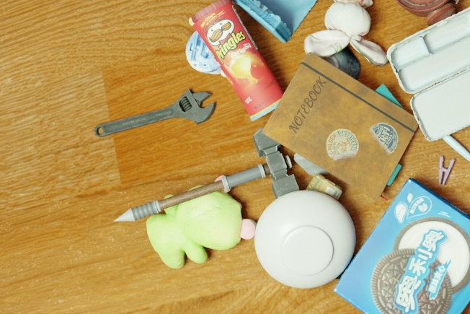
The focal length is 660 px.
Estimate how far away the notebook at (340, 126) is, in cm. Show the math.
Endpoints: (284, 91), (400, 160)
Physical span ≈ 23.3 cm
Apparent span = sqrt((400 - 284)^2 + (160 - 91)^2) = 135 px
Distance = focal length * physical span / apparent span = 660 * 23.3 / 135 = 113.9 cm
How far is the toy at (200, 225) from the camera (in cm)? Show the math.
Endpoints: (151, 246), (242, 216)
Physical span ≈ 17.8 cm
Apparent span = sqrt((242 - 151)^2 + (246 - 216)^2) = 96 px
Distance = focal length * physical span / apparent span = 660 * 17.8 / 96 = 122.4 cm
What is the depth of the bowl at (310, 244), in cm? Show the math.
Endpoints: (253, 239), (355, 239)
Physical span ≈ 17.4 cm
Apparent span = 355 - 253 = 102 px
Distance = focal length * physical span / apparent span = 660 * 17.4 / 102 = 112.6 cm
